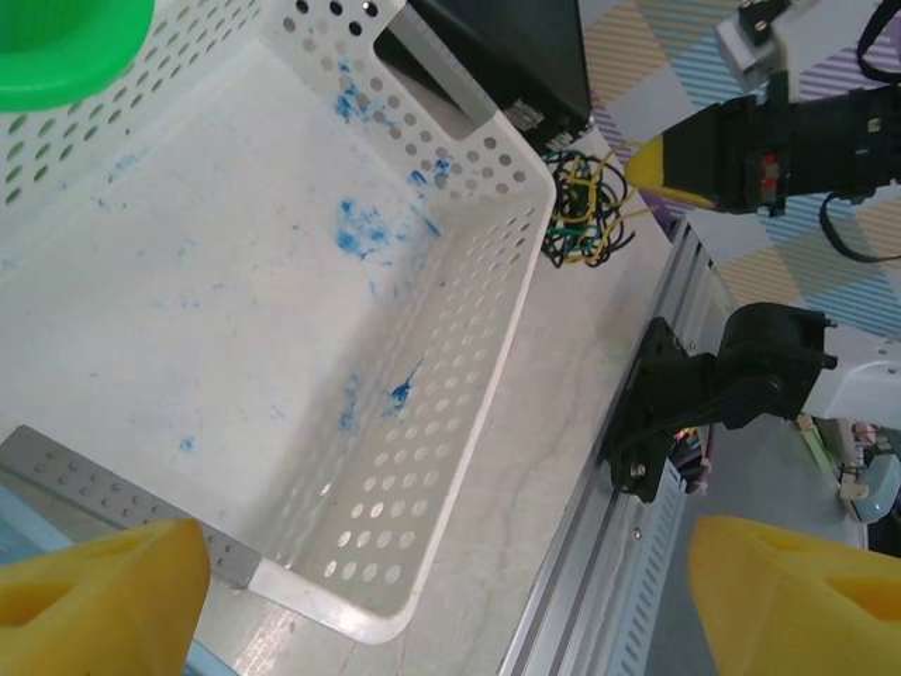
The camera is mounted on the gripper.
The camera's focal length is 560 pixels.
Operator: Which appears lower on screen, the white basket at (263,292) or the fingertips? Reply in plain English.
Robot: In the image, the fingertips appear lower than the white basket at (263,292).
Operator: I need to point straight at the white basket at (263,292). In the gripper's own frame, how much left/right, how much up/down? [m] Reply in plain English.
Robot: The alignment correction needed for the white basket at (263,292) in the end effector's frame is 0.095 meters left and 0.034 meters down.
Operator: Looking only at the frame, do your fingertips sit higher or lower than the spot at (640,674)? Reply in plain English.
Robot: The fingertips are higher in the frame.
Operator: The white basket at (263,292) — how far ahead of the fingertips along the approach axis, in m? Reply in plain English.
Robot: It's 0.207 meters.
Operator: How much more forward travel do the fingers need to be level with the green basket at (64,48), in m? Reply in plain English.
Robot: 0.123 meters forward.
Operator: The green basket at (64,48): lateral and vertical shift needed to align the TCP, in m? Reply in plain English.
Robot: Correction is 0.117 meters left and 0.079 meters up.
